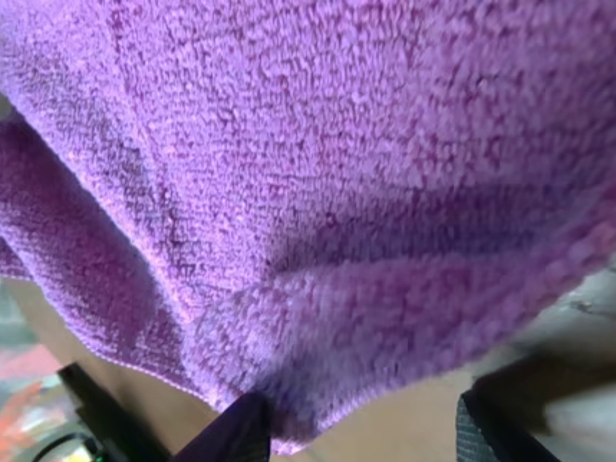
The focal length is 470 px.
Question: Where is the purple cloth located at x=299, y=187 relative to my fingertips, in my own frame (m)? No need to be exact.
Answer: Left by 0.01 m, up by 0.04 m, forward by 0.03 m

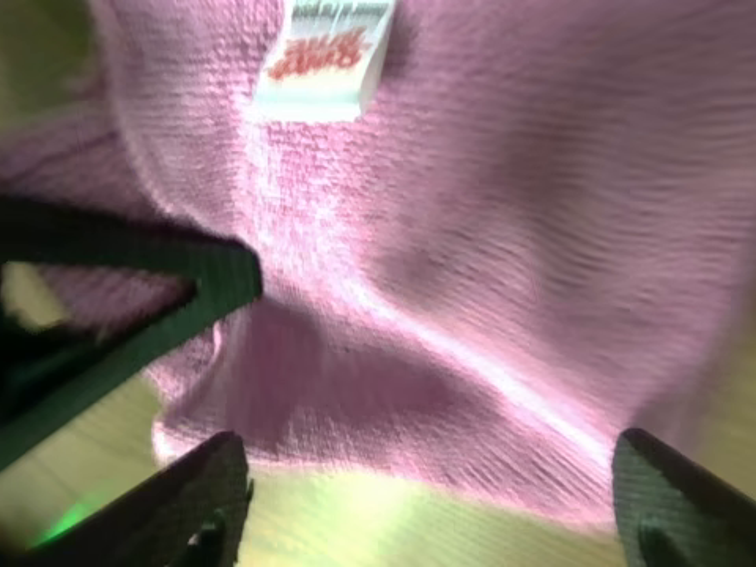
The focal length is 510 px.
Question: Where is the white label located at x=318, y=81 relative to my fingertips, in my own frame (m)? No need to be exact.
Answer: Left by 0.02 m, up by 0.07 m, forward by 0.03 m

